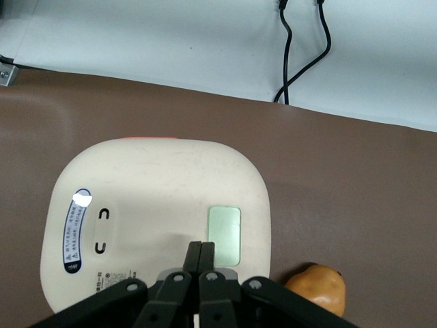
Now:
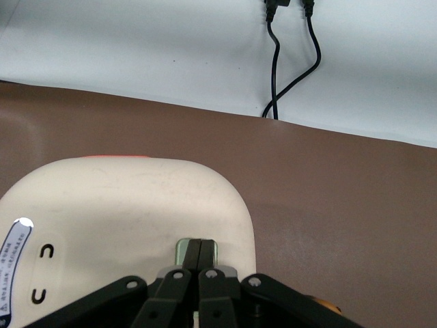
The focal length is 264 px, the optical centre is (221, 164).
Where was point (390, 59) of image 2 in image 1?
[398, 46]
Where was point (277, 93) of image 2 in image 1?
[288, 79]
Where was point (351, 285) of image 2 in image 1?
[351, 254]
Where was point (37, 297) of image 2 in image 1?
[99, 248]
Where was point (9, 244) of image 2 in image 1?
[74, 208]
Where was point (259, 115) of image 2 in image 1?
[271, 100]
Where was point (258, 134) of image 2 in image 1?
[270, 118]
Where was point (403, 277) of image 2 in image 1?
[398, 247]
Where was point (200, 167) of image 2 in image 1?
[225, 147]
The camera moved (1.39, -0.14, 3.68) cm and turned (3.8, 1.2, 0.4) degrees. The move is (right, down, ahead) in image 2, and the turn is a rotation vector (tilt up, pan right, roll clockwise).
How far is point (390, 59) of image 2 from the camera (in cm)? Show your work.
Match in image 1: (398, 46)
Lens distortion: small
Corrected for the turn = (398, 46) rotated by (-3.8, -1.2, -0.4) degrees = (385, 67)
Shift in y = 67 - 59 = 8 px, too small to triangulate
Estimated depth: about 42.8 cm
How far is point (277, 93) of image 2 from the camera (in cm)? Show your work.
Match in image 1: (288, 79)
Lens distortion: small
Corrected for the turn = (288, 79) rotated by (-3.8, -1.2, -0.4) degrees = (280, 98)
Shift in y = 98 - 93 = 5 px, too small to triangulate
Estimated depth: about 41.0 cm
